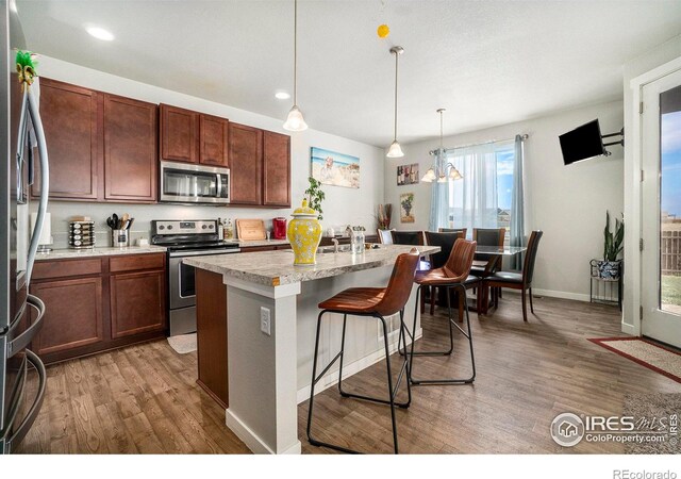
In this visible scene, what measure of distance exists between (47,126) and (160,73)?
1127mm

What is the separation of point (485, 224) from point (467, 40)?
3.19 m

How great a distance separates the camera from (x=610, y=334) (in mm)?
3035

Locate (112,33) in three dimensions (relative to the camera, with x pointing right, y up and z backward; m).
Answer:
(-1.85, 1.67, -2.49)

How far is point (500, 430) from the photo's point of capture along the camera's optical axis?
1.64m

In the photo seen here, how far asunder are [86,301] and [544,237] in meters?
5.70

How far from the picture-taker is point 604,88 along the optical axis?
363 cm

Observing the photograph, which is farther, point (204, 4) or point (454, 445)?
point (204, 4)

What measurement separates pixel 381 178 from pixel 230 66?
410cm

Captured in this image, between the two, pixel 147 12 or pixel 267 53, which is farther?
pixel 267 53

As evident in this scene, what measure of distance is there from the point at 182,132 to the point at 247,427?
121 inches

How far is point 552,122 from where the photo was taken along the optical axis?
14.9 ft

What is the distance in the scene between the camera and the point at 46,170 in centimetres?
115

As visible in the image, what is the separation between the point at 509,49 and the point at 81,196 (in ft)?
13.5

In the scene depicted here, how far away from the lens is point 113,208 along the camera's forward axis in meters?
3.21

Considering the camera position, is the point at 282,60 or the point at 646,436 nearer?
the point at 646,436

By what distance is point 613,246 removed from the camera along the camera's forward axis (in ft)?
12.9

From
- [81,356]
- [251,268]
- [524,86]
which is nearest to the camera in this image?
[251,268]

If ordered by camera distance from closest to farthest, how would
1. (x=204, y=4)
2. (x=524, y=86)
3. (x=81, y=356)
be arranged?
(x=204, y=4) < (x=81, y=356) < (x=524, y=86)

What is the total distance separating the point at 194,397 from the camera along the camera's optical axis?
77.9 inches

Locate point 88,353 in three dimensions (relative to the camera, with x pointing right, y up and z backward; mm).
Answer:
(-2164, -984, -2639)

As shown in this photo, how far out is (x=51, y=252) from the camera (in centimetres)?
254

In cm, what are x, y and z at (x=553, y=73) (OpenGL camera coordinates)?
(225, 174, -323)
